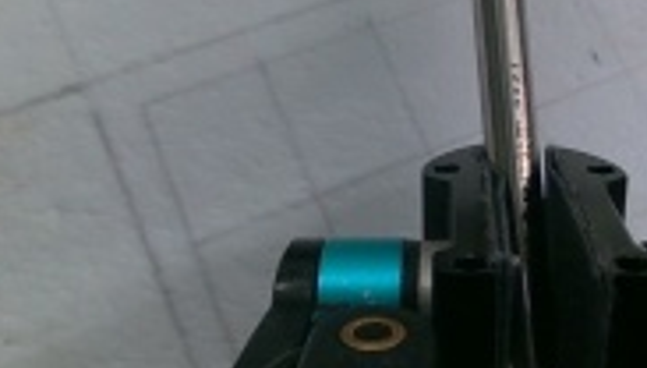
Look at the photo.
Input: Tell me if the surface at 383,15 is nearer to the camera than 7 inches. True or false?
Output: True
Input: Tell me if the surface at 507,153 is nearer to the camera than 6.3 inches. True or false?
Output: True
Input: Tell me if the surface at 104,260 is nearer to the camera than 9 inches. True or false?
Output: True
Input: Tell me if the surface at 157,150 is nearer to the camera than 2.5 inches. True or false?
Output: False
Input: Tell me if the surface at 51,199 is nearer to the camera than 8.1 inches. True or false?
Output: True
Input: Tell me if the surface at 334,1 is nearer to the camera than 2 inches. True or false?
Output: False
